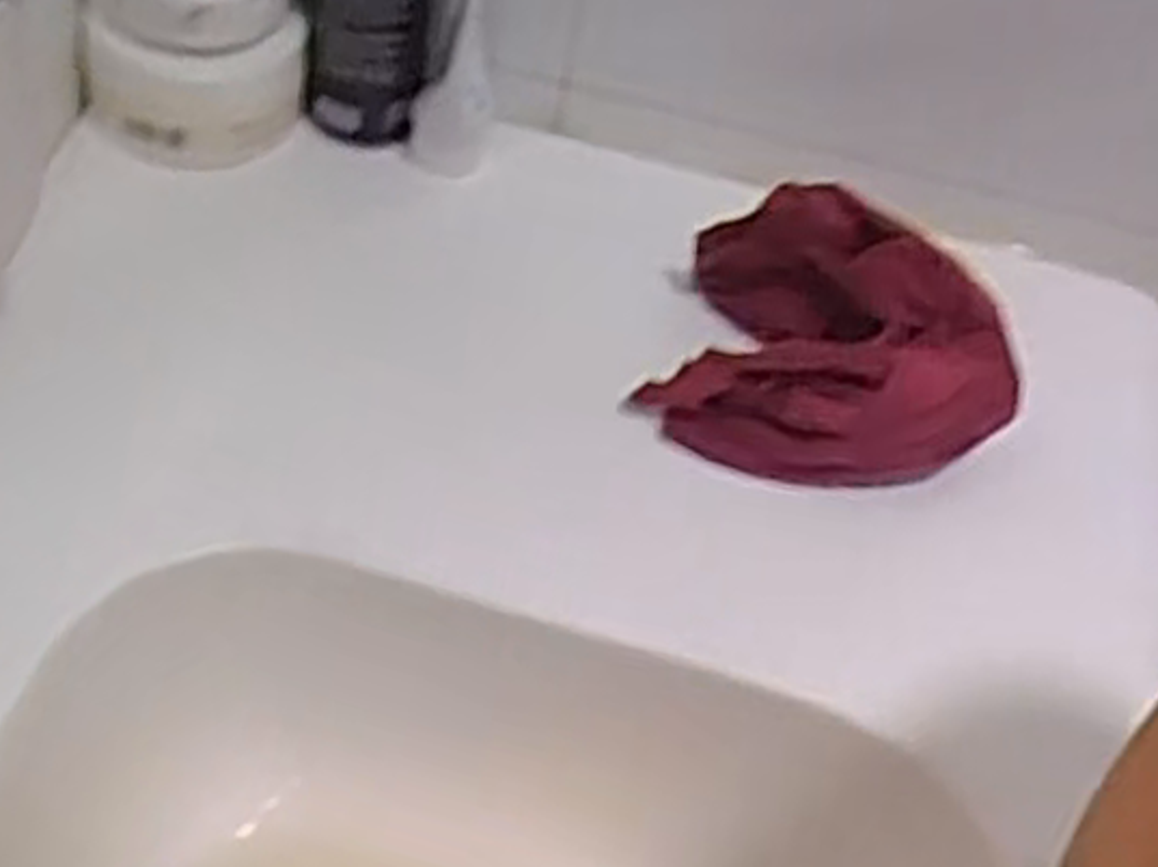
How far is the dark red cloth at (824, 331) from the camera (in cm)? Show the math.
Endpoints: (627, 397), (1019, 395)
Physical size ~ 15.0 cm
Apparent size = sqrt((1019 - 627)**2 + (397 - 395)**2) = 392 px
Focal length ~ 1620 px
Depth = focal length * physical size / apparent size = 1620 * 15.0 / 392 = 62.0 cm
